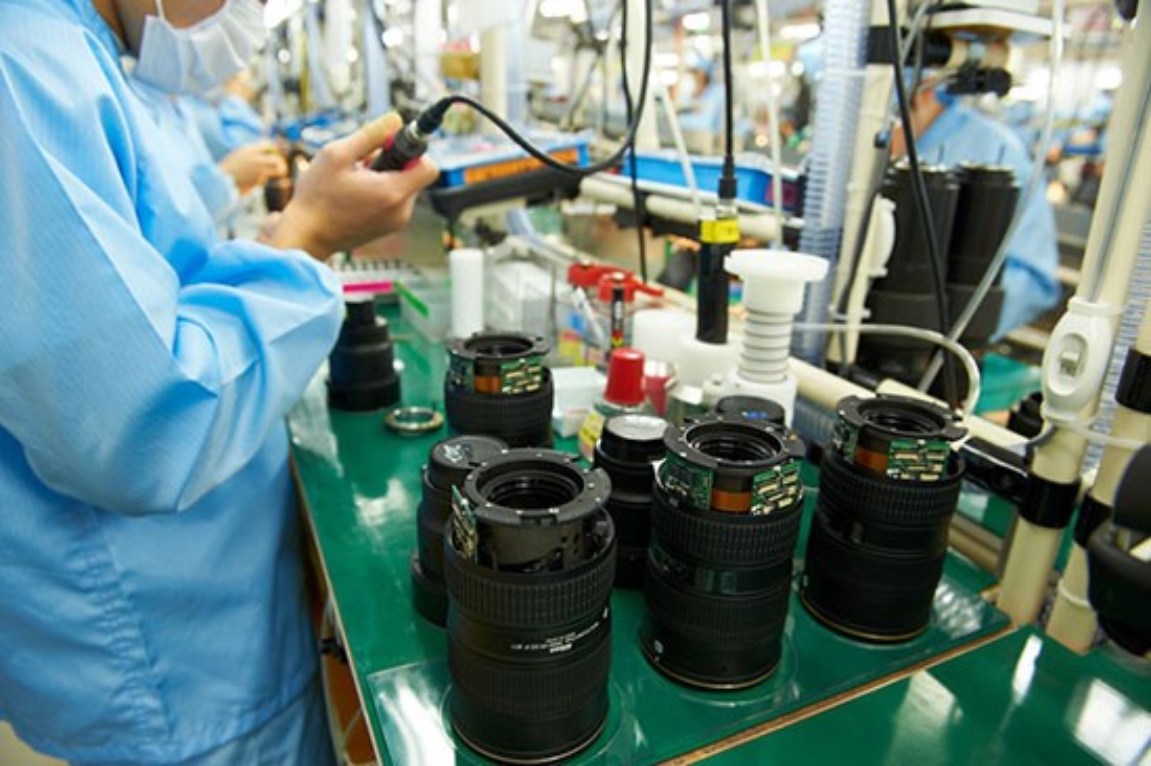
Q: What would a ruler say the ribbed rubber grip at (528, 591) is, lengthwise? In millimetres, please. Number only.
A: 79
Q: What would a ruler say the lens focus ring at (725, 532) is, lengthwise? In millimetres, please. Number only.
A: 77
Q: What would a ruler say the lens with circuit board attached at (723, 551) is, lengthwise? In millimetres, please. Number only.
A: 150
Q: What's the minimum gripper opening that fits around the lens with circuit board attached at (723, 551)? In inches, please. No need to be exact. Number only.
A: 3
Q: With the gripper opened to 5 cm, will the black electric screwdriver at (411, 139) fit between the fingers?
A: Yes.
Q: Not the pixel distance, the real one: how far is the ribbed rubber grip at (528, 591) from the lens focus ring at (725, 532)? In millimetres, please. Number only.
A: 115
